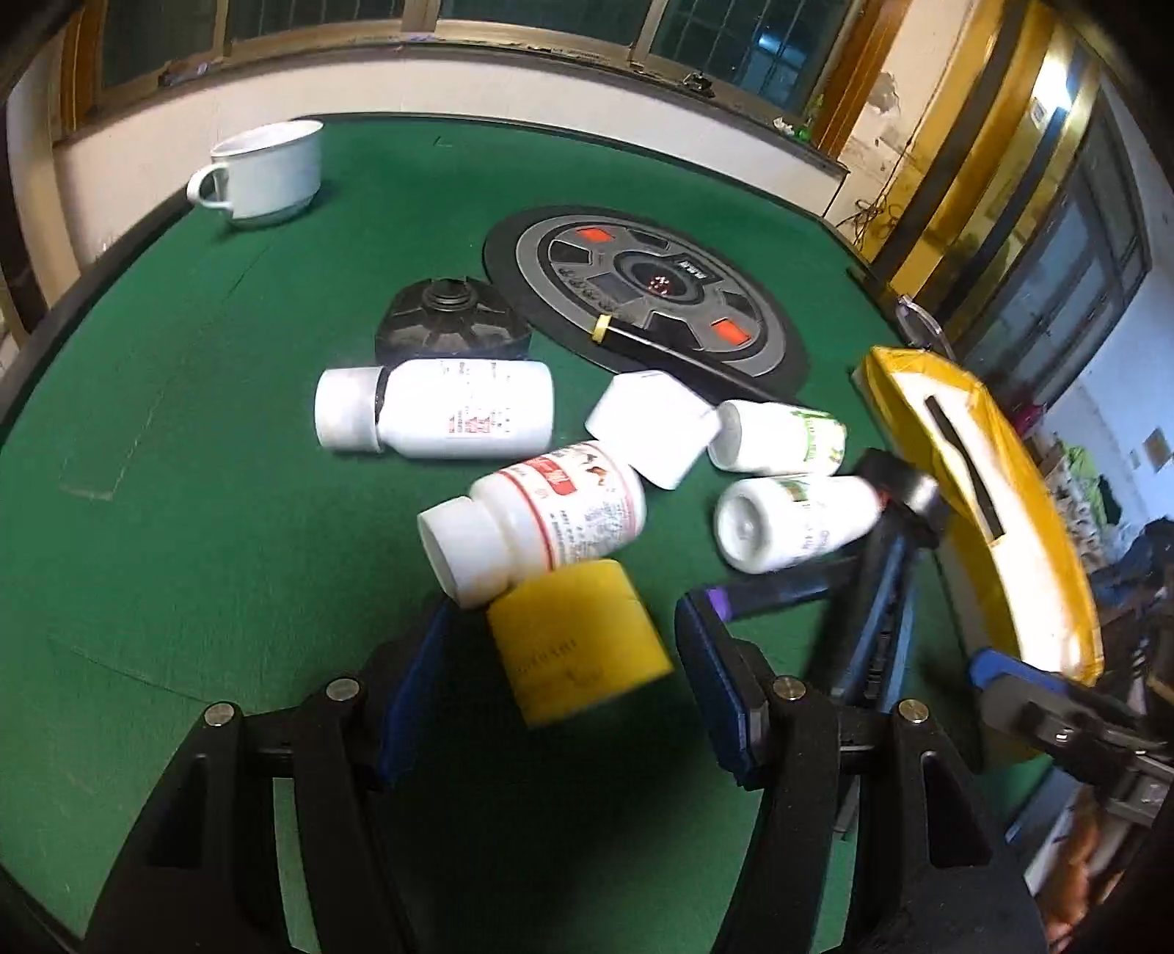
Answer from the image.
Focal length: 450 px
> To end up at the white cup seen at [266, 173], should the yellow container seen at [577, 641] be nudged left or right?
left
> The white cup seen at [266, 173] is the goal; which way does the yellow container seen at [577, 641] move relative to the camera: farther or closer?
farther
> Is the width of the yellow container seen at [577, 641] under 17mm?
nope
> Hey, in this wrist-cam shot, is the white cup seen at [266, 173] down or up from the yellow container seen at [577, 641]?
up
